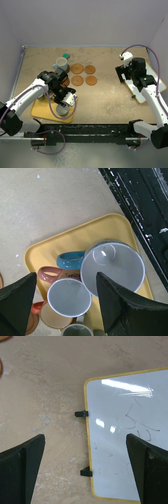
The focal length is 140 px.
the reddish-handled mug seen at <69, 298> z distance from camera: 24.6 centimetres
the small orange mug seen at <51, 319> L/R: left
